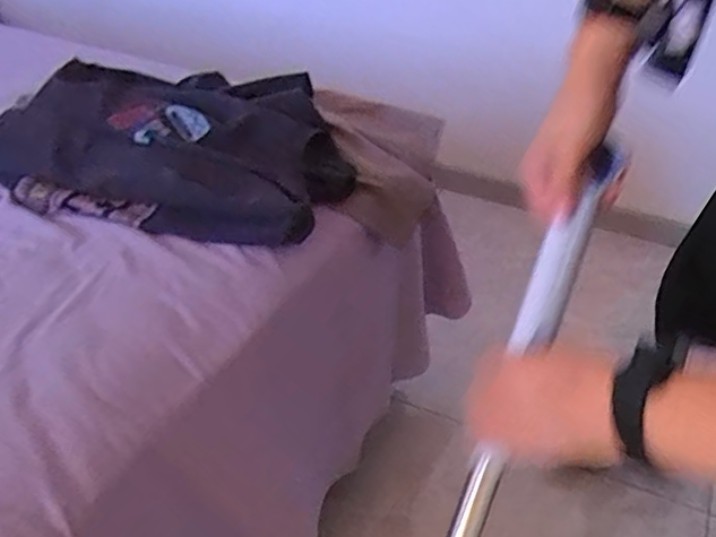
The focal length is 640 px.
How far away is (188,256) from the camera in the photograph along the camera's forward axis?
68.3 centimetres

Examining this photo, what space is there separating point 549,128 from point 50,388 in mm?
460

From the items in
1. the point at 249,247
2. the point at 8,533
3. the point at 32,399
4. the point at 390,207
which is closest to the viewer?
the point at 8,533

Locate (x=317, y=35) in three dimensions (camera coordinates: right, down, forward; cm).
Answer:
(-5.2, -32.1, 92.4)

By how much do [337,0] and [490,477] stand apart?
0.698 metres

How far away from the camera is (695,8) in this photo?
0.430 meters

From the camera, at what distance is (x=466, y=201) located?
59.66 inches

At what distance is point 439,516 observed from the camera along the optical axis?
1134 millimetres

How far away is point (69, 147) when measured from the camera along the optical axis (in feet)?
2.506

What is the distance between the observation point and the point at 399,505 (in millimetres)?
1130

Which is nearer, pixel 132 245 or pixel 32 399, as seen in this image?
pixel 32 399

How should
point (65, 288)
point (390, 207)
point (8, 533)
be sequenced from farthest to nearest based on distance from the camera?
point (390, 207) → point (65, 288) → point (8, 533)

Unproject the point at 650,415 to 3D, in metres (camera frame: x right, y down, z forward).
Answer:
(0.151, 0.076, 0.314)

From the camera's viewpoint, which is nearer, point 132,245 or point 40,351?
point 40,351

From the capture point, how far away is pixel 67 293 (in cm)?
63.0

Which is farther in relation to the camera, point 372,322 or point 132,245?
point 372,322

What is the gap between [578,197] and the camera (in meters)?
0.494

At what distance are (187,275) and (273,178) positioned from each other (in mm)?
158

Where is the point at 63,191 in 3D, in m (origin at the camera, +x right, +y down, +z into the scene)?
(-0.311, -0.080, 0.728)

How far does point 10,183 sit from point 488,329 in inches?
38.27

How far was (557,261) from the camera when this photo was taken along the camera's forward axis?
19.47 inches

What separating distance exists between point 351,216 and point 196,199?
17.5 centimetres

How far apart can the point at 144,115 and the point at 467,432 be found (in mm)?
870
